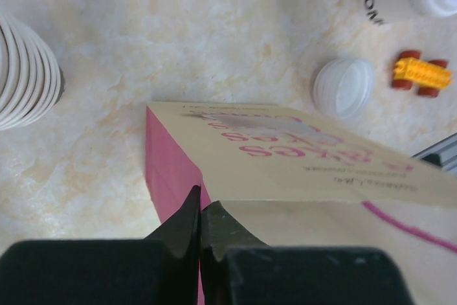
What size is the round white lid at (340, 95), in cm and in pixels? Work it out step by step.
Actual span ≈ 8.5 cm
Endpoints: (335, 118), (350, 59)
Span in the image = √((350 − 335)² + (118 − 59)²) = 61 px
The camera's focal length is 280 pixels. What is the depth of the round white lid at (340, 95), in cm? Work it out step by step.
Distance = focal length × actual span / span in the image = 280 × 8.5 / 61 = 39.0 cm
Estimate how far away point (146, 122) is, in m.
0.358
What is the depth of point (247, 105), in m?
0.401
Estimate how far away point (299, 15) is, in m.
0.407
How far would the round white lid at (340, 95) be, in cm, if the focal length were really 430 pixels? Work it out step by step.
Distance = focal length × actual span / span in the image = 430 × 8.5 / 61 = 59.9 cm
